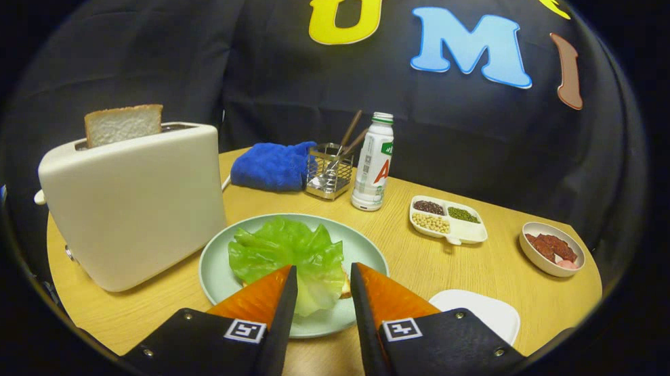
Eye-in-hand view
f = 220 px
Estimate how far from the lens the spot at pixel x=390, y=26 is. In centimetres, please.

50.5 centimetres

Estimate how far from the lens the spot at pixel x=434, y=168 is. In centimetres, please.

60.2 centimetres

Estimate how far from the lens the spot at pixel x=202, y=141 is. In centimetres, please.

20.2 centimetres

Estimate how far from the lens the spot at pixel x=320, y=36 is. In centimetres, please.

61.1 centimetres

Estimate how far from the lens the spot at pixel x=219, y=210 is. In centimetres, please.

25.6 centimetres

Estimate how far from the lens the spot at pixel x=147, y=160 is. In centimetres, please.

14.3 centimetres

